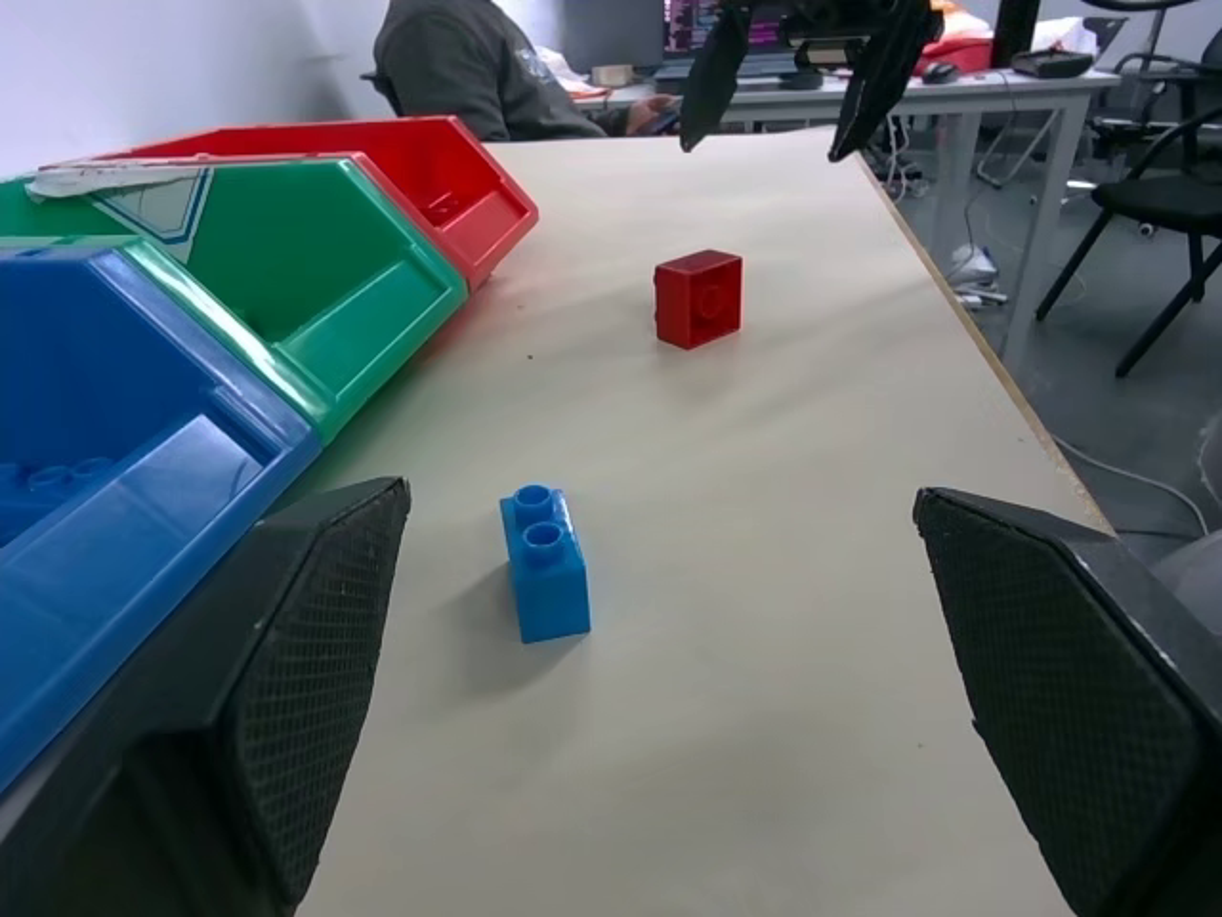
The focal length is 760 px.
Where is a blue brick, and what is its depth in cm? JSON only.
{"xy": [545, 560], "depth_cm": 16.7}
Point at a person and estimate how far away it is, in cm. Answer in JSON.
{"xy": [451, 67], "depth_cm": 103.5}
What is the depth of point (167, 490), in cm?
15.7
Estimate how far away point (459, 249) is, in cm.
30.9
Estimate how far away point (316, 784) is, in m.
0.070
